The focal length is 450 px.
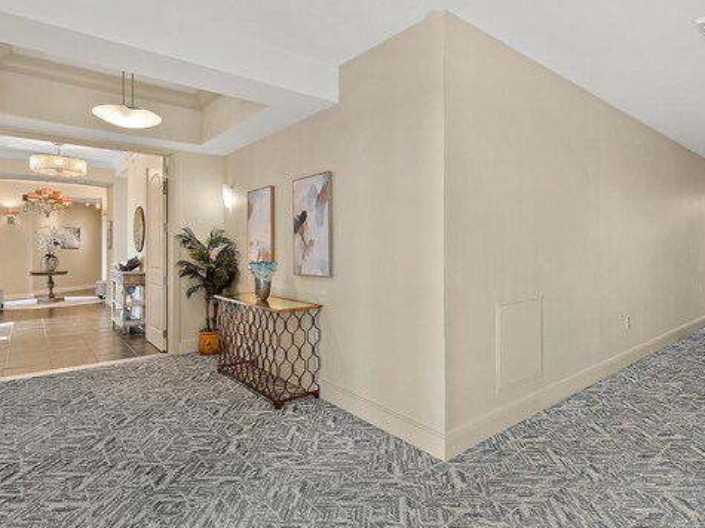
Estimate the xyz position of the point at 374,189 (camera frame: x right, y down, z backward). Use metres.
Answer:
(0.18, -0.57, -3.41)

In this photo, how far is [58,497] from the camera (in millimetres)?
2631

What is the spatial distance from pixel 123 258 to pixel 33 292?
520cm

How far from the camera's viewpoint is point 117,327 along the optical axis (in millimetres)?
7916

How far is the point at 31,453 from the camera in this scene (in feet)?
10.5

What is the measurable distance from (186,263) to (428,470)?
408 cm

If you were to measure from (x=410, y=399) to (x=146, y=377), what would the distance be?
3091 mm

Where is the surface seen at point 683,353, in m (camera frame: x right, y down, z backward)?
(4.00, 1.08, -5.12)

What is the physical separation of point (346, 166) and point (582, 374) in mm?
2847

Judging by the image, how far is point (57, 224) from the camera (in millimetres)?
13273

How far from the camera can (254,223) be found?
17.4 ft

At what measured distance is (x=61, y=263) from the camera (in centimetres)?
1363

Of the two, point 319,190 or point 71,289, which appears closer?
point 319,190

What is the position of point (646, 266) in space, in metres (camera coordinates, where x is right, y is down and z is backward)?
(3.51, 0.03, -5.07)

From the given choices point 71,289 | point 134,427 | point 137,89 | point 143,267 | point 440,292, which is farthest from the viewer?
point 71,289

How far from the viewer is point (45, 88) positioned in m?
4.64

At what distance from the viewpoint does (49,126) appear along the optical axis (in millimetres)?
4791

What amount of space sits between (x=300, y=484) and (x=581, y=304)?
2899mm

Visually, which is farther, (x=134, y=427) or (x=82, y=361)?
(x=82, y=361)

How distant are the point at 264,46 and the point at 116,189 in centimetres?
766

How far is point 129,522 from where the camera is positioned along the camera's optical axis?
2.36 meters

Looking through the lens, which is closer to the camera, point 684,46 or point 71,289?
point 684,46

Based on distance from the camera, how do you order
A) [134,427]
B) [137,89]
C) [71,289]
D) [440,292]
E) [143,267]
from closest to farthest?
[440,292], [134,427], [137,89], [143,267], [71,289]
